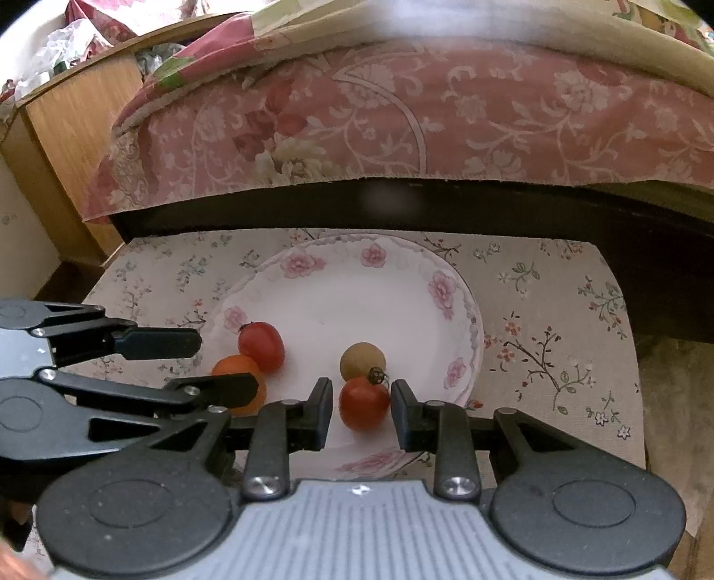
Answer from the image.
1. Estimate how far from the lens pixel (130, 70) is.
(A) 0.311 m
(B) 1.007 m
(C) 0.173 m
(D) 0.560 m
D
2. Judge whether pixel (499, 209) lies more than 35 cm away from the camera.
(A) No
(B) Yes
A
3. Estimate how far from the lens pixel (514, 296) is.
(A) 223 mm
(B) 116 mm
A
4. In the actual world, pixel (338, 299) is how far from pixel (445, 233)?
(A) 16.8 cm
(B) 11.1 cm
B
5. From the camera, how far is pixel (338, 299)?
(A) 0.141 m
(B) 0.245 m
B
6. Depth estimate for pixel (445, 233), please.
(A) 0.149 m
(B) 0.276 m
B
